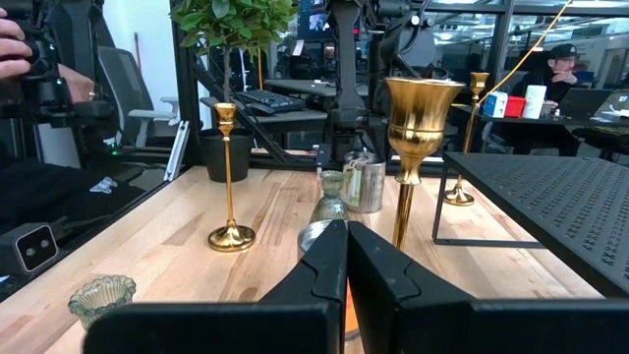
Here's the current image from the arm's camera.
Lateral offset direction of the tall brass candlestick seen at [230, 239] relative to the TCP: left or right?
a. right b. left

b

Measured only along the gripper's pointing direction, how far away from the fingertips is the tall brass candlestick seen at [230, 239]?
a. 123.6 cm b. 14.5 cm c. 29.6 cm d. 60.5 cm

c

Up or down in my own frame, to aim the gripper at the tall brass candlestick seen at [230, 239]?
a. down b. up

a

